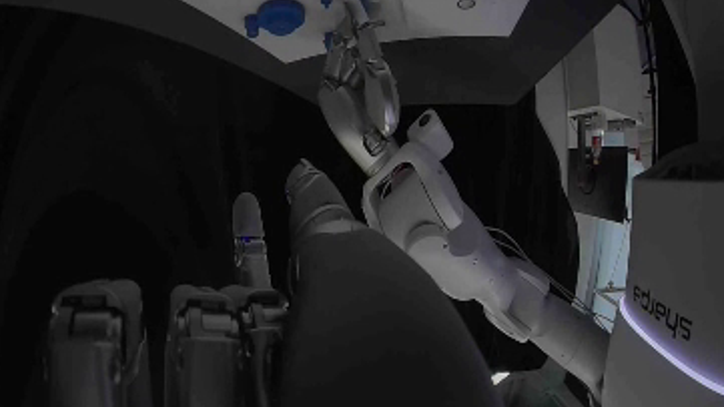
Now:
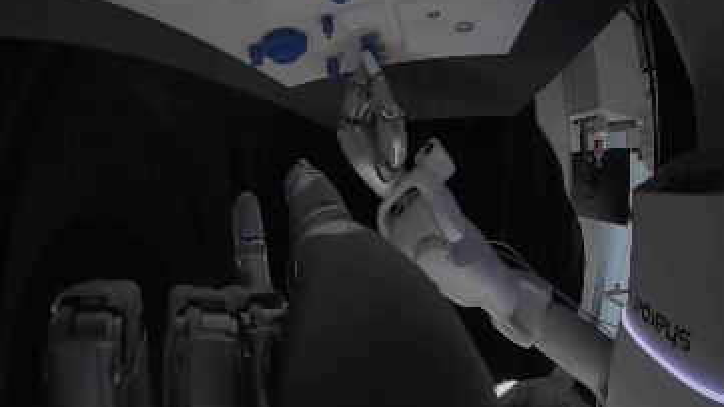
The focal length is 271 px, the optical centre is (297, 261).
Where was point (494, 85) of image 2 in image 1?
[494, 69]
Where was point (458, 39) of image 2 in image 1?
[459, 16]
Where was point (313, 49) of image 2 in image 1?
[311, 21]
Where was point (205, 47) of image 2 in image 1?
[200, 16]
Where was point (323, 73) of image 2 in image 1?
[321, 48]
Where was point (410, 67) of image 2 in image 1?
[408, 45]
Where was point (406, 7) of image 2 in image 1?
out of view
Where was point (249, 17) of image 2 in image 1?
out of view
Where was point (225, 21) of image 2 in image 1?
out of view
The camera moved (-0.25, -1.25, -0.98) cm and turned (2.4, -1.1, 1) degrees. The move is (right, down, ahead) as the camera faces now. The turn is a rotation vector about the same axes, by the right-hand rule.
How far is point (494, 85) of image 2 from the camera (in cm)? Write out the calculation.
In image 1: (494, 69)
Lens distortion: too large to triangulate
Depth by eye: about 46.9 cm
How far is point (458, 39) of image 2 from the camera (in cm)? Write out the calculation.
In image 1: (459, 16)
Lens distortion: too large to triangulate
Depth by eye: about 30.0 cm
